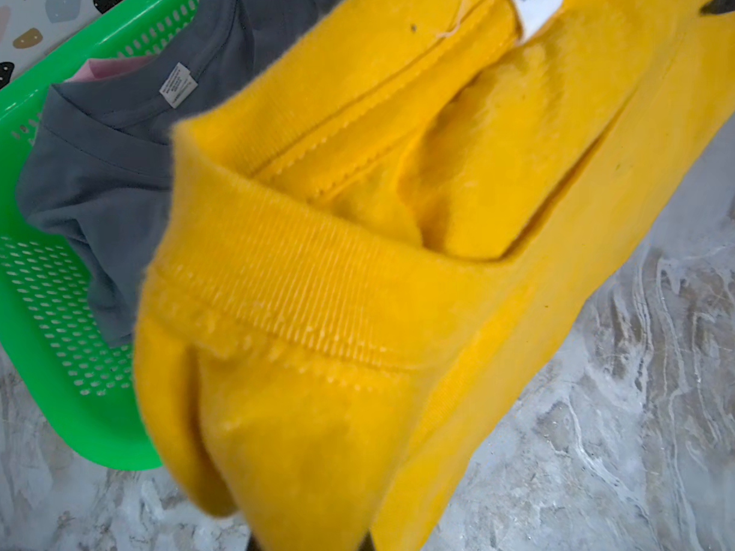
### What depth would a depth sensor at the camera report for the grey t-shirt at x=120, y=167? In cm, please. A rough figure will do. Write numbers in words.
twenty-five centimetres

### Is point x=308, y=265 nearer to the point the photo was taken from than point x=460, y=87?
yes

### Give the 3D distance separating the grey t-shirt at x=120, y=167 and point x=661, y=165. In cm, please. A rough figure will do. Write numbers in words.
thirty centimetres

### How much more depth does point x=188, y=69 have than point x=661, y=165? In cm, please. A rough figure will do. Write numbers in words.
seven centimetres

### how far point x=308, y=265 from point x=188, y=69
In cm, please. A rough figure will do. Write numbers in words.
twenty-six centimetres

